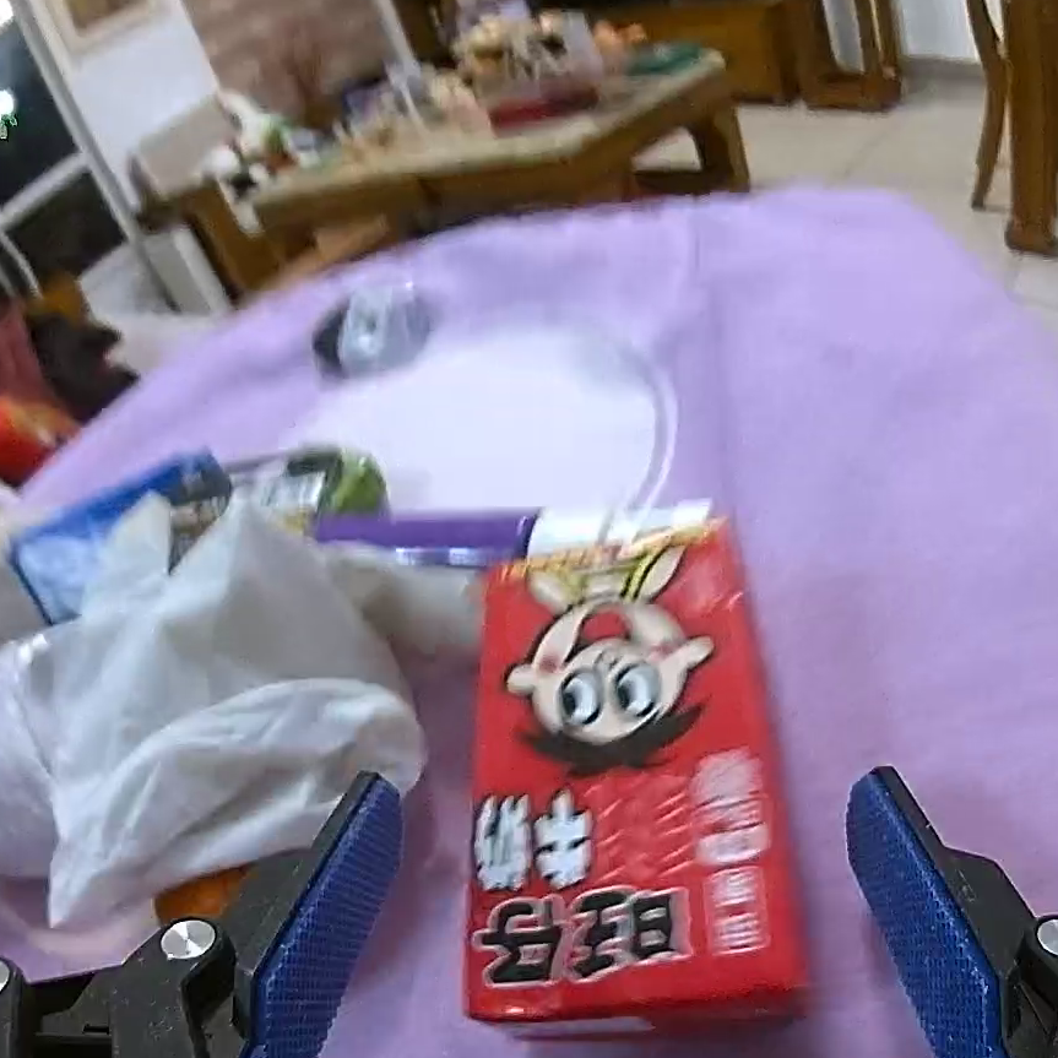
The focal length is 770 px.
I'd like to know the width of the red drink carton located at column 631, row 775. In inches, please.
1.9

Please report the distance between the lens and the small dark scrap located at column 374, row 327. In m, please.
0.291

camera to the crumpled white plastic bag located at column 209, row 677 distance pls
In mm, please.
129

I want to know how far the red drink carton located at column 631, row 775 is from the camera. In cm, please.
11.2

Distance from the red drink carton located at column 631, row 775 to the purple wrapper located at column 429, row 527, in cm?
8.7

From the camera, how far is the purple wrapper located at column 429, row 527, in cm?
17.3

